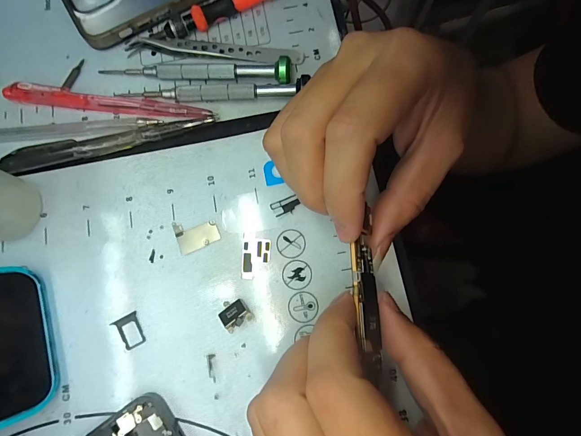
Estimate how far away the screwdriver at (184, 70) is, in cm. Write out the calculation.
Edge pixels: (99, 70), (292, 70)
Physical size parallel to the image plane ≈ 12.1 cm
Apparent size = 292 - 99 = 193 px
Focal length ≈ 340 px
Distance = focal length · physical size / apparent size = 340 · 12.1 / 193 = 21.3 cm
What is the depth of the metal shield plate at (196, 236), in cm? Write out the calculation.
Edge pixels: (175, 237), (220, 237)
Physical size parallel to the image plane ≈ 2.6 cm
Apparent size = 220 - 175 = 45 px
Distance = focal length · physical size / apparent size = 340 · 2.6 / 45 = 19.6 cm
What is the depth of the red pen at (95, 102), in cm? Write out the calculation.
Edge pixels: (2, 88), (212, 115)
Physical size parallel to the image plane ≈ 13.1 cm
Apparent size = √((212 - 2)² + (115 - 88)²) = 212 px
Distance = focal length · physical size / apparent size = 340 · 13.1 / 212 = 21.0 cm
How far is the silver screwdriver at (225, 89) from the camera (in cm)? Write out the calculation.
Edge pixels: (117, 95), (311, 78)
Physical size parallel to the image plane ≈ 12.0 cm
Apparent size = √((311 - 117)² + (95 - 78)²) = 195 px
Distance = focal length · physical size / apparent size = 340 · 12.0 / 195 = 20.9 cm
